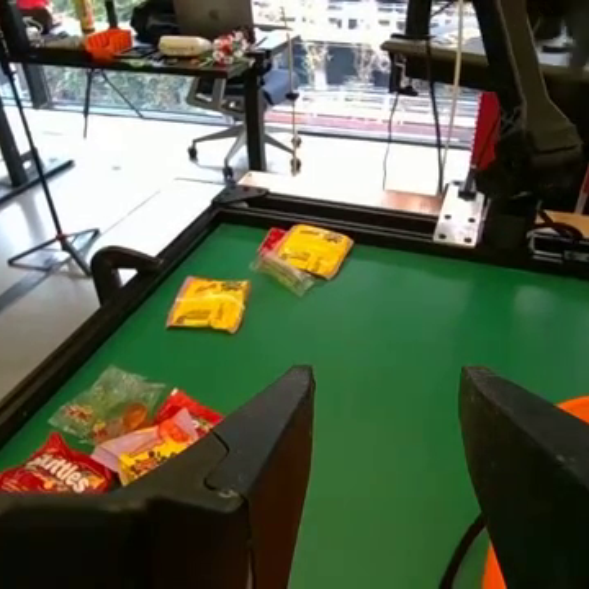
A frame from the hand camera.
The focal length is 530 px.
<question>Please check if the yellow packet at 314,247's width goes beyond 0.06 m. Reply YES or NO.</question>
<answer>YES</answer>
<question>What's the camera's distance to the yellow packet at 314,247 in meters? A rough figure will do. Leave out the unit.</question>
<answer>0.63</answer>
